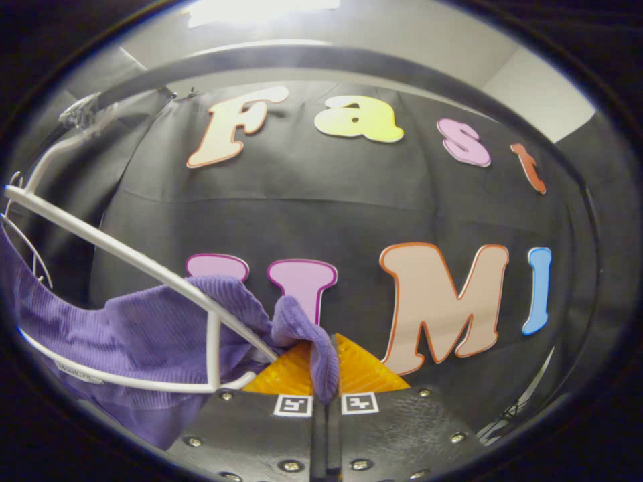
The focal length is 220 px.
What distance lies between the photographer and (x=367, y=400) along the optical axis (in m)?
0.060

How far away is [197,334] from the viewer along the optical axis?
0.144 meters

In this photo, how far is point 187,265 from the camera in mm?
377

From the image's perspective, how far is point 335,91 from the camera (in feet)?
1.870

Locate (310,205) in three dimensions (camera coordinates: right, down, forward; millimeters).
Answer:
(-21, -76, 403)

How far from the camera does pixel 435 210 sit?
40.3 centimetres

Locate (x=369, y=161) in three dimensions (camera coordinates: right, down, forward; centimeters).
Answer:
(10.7, -20.2, 44.4)

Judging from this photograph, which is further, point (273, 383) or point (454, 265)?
point (454, 265)

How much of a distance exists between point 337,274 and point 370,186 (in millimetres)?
212

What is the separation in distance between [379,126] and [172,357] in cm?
66.1

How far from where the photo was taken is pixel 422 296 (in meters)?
0.342

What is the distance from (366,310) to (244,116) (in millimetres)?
640

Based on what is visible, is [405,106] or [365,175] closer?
[365,175]

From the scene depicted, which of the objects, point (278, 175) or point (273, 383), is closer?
point (273, 383)

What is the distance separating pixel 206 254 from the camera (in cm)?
37.8

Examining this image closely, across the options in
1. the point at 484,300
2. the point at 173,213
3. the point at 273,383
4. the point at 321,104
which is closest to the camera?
the point at 273,383

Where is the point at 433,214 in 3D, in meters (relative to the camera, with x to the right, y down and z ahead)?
(0.232, -0.063, 0.400)

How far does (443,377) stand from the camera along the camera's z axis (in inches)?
12.59

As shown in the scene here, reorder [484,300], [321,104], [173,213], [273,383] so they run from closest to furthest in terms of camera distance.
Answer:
[273,383] < [484,300] < [173,213] < [321,104]

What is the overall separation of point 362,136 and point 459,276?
433mm

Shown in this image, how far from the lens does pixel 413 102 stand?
559mm

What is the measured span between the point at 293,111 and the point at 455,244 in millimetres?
579

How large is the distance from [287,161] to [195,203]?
9.01 inches
